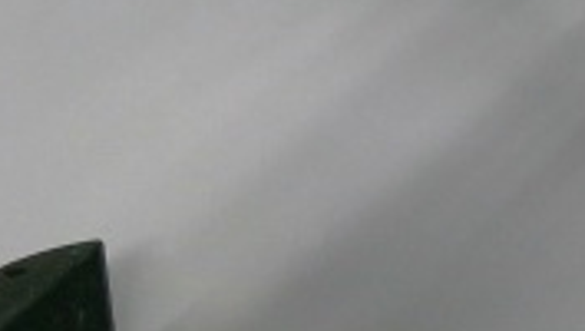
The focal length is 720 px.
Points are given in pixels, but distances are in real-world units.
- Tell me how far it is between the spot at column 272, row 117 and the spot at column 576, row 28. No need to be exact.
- 6 cm
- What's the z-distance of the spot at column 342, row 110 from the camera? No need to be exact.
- 13 cm
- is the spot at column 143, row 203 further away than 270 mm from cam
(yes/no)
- no
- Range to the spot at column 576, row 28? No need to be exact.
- 13 cm
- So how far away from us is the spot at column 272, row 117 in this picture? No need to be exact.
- 13 cm
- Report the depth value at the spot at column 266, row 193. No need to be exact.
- 12 cm
